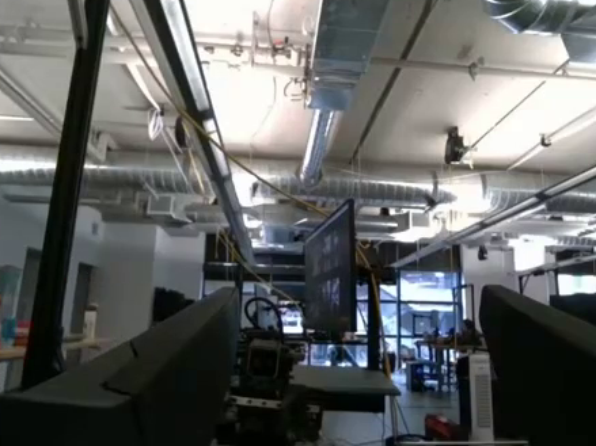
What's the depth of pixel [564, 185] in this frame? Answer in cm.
Approximately 401.1 centimeters.
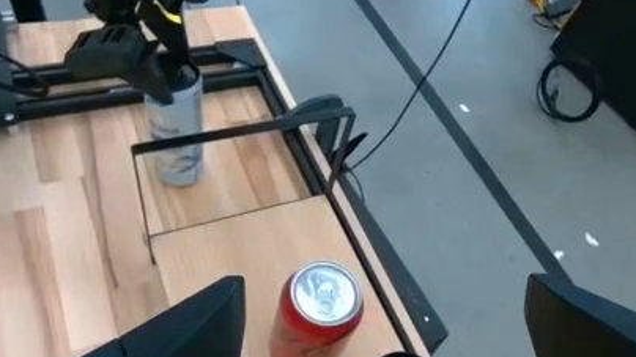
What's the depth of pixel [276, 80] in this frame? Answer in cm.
Approximately 75.9 centimeters.
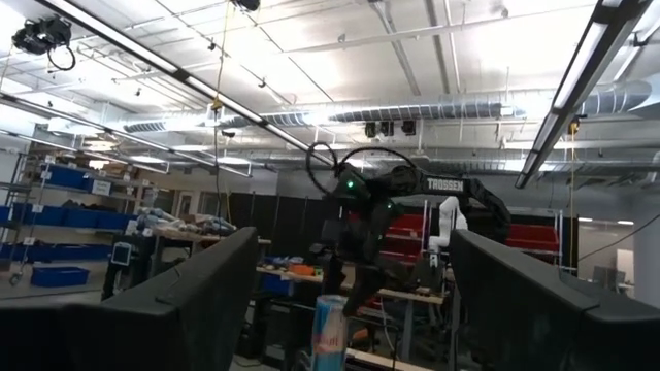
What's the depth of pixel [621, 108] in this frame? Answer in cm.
Approximately 300.3 centimeters.
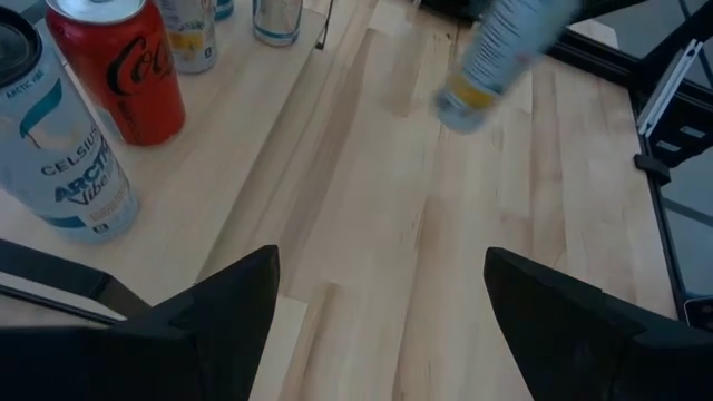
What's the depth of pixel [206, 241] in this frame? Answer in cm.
Approximately 29.2 centimeters.
